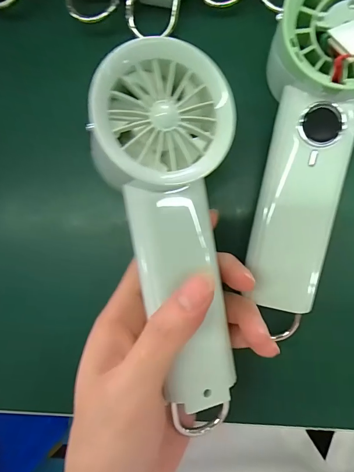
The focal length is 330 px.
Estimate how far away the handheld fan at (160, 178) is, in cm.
16.9
